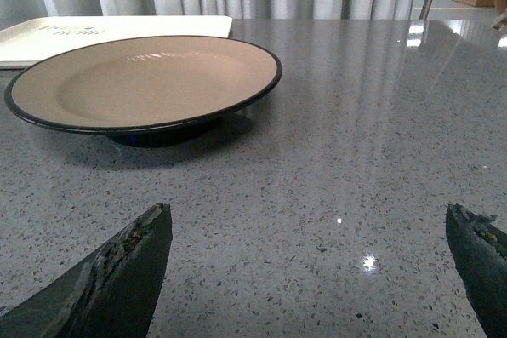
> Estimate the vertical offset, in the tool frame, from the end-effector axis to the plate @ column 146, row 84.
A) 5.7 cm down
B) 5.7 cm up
A
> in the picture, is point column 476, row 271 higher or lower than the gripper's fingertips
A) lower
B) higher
A
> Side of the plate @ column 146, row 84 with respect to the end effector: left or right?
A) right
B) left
B
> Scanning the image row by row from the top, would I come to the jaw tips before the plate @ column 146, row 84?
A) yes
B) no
B
